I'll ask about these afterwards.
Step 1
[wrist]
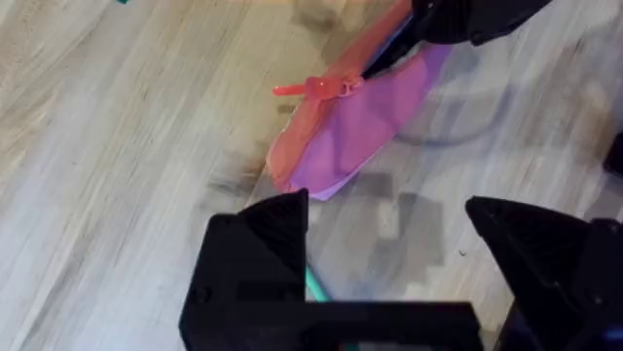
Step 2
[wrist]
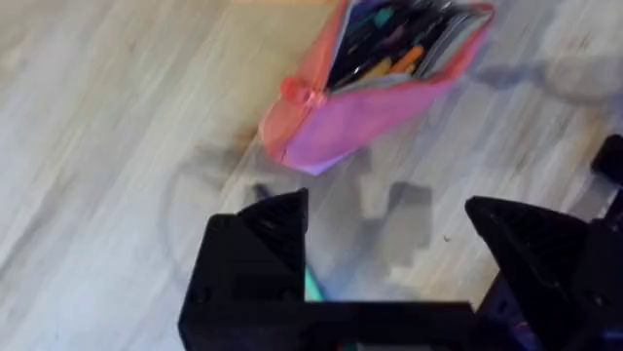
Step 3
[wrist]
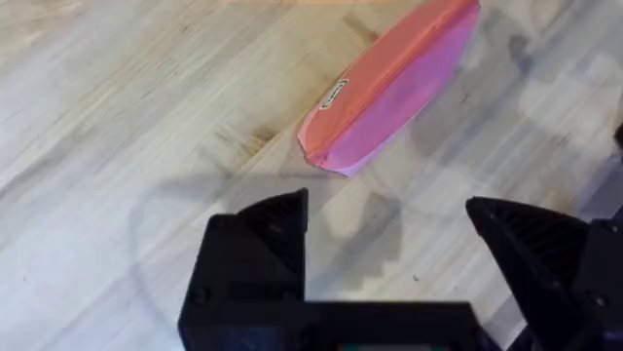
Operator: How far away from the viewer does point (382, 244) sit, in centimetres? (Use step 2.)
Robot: 35.7 centimetres
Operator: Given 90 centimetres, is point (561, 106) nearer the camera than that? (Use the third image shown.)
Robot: Yep
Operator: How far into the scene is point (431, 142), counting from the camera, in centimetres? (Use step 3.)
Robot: 41.0 centimetres
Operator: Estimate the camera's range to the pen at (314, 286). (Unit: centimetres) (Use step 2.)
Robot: 34.4 centimetres
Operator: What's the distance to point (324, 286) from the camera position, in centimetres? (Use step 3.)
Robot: 37.6 centimetres
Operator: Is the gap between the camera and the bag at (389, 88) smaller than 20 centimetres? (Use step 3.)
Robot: Nope
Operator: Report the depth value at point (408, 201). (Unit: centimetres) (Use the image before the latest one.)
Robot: 36.0 centimetres
